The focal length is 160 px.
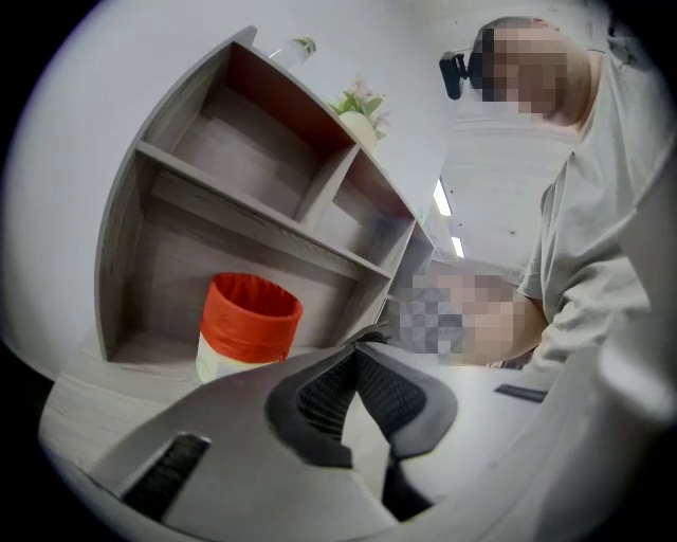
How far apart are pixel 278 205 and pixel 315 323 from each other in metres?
0.383

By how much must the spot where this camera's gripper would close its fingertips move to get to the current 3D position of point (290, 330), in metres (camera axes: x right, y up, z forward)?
(-0.107, -0.062, 0.158)

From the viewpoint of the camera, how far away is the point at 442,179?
2.045 m

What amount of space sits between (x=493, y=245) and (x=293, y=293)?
4348mm

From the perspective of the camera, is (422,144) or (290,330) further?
(422,144)

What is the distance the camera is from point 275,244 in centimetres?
35.7

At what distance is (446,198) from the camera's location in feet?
6.259

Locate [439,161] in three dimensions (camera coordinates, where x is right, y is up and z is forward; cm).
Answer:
(56.3, 63.3, 77.3)

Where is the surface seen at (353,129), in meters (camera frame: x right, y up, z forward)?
(0.017, 0.292, 0.277)

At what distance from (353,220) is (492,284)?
5.392m

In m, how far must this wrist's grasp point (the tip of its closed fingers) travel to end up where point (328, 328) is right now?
0.489

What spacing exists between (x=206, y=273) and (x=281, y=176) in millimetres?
272

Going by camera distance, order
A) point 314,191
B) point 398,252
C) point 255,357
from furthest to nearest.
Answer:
1. point 398,252
2. point 314,191
3. point 255,357

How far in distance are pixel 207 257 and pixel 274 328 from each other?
0.705 ft

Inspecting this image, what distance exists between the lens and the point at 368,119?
11.85 inches

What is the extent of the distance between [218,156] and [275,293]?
325 mm

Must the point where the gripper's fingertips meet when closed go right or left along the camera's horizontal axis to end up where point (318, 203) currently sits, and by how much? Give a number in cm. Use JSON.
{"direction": "left", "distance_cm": 6.0}

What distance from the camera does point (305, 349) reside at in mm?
499

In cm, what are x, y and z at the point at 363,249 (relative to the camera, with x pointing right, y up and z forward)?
(6.3, 6.2, 55.7)

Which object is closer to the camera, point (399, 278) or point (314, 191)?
point (314, 191)

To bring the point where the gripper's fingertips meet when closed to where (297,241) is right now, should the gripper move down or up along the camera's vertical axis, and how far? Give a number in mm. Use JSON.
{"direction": "up", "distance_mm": 116}

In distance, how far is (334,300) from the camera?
54.1cm

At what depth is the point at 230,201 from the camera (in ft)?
0.828

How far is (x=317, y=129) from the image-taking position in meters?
0.268

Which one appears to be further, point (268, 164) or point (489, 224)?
point (489, 224)

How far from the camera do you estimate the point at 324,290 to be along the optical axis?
1.651ft

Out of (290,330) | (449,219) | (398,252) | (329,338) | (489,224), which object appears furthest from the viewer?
(449,219)
